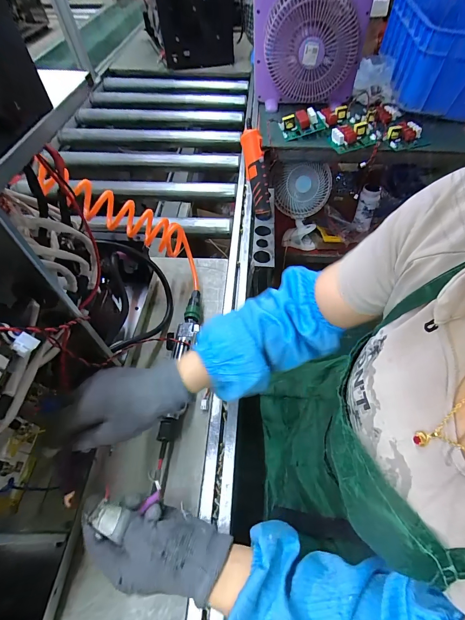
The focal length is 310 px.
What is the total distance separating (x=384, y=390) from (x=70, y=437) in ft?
1.00

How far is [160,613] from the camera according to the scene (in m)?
0.33

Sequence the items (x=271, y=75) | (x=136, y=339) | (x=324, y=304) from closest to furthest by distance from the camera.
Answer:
(x=324, y=304) < (x=136, y=339) < (x=271, y=75)

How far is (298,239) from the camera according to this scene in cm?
116.3

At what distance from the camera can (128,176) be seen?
968mm

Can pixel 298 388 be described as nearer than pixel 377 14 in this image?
Yes

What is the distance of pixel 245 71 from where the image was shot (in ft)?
4.09

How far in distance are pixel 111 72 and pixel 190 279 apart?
1.06 metres

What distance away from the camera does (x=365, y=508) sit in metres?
0.24

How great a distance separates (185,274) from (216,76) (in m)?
1.05

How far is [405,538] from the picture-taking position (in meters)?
0.20

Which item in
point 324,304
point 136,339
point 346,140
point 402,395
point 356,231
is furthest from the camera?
point 356,231

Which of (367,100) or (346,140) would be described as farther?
(367,100)

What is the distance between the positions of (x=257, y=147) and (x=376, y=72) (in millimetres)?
725

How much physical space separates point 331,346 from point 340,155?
679 millimetres

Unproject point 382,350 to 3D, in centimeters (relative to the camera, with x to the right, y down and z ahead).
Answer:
(13.1, 3.6, 25.2)

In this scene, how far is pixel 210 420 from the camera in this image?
0.45 m

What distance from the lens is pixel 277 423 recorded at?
55.2cm

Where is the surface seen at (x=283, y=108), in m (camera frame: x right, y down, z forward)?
(0.168, -0.641, 0.981)

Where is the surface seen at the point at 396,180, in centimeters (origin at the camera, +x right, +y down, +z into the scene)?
(71.9, -56.3, 128.0)

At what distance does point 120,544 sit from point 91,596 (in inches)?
4.92

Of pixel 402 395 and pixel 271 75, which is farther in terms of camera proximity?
pixel 271 75

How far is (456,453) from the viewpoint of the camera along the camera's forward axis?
183mm
